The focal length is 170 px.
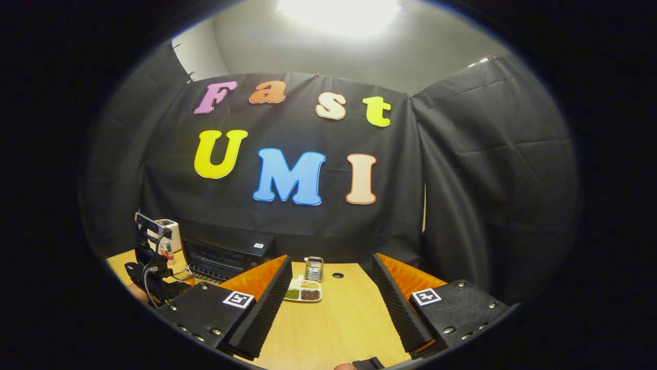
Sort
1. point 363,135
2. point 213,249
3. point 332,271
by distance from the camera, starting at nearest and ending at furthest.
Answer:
point 213,249 < point 332,271 < point 363,135

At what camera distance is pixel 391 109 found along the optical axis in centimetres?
91.9

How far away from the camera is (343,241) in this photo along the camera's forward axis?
80.0 cm

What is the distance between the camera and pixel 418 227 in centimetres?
80.9

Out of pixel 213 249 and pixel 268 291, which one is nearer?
pixel 268 291

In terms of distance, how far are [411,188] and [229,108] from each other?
1209 mm

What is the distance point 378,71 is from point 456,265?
1.638 m

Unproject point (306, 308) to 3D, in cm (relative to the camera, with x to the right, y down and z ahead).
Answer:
(-7.4, 42.4, 38.0)

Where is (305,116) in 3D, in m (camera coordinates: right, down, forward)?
(-0.138, -0.446, 0.820)

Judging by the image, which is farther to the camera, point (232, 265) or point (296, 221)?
point (296, 221)

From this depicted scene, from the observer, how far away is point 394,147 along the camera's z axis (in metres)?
0.878

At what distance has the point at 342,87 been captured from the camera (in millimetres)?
881

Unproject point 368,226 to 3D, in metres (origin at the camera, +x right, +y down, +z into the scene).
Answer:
(0.197, 0.228, 0.823)

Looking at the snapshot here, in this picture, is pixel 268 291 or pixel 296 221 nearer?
pixel 268 291

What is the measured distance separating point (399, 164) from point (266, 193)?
29.07 inches

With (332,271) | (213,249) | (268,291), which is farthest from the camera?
(332,271)

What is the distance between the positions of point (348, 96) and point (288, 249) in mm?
1057

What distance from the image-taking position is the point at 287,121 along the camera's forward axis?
2.636 feet

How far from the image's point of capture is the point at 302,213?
78.2cm

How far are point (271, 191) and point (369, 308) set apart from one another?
0.698 m

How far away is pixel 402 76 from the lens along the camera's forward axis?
1.044m

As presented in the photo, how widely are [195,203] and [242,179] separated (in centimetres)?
34.4

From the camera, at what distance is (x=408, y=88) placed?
1017 mm
